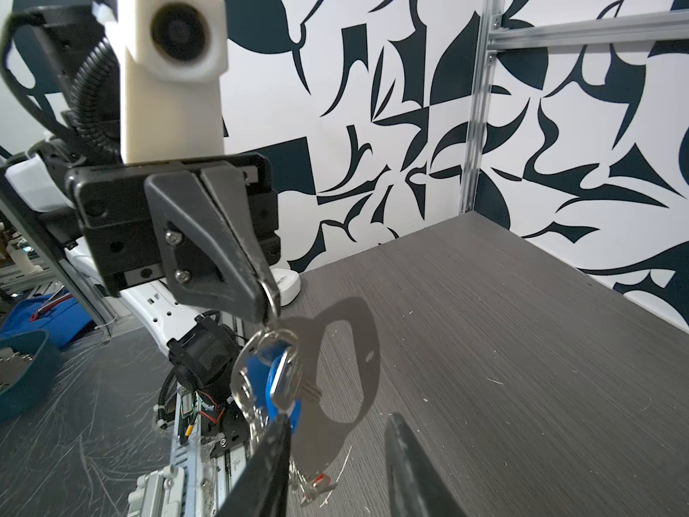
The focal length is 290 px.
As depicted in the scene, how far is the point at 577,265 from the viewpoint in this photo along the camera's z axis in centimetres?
66.9

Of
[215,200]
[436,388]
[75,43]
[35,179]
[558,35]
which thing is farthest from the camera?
[558,35]

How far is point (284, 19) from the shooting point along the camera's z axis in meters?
0.544

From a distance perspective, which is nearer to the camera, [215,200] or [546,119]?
[215,200]

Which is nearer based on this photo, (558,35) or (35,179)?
(35,179)

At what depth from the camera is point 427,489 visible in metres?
0.059

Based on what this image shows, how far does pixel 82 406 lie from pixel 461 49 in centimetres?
106.4

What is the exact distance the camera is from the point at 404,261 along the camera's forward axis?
2.414 feet

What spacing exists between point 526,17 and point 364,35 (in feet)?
1.141

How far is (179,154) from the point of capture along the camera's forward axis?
15.3cm

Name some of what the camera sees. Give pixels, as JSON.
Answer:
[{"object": "blue-tagged key", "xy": [285, 384]}, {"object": "red-tagged key", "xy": [323, 481]}]

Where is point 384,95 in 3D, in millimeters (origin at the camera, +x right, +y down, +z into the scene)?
(93, -358, 686)

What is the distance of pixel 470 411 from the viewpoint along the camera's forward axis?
1.423ft

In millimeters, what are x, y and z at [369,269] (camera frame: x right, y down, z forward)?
(59, 27, 723)

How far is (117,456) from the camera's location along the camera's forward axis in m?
0.436

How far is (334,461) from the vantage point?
40.2 cm

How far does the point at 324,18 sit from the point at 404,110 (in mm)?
262

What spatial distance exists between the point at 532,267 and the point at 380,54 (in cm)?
56.1
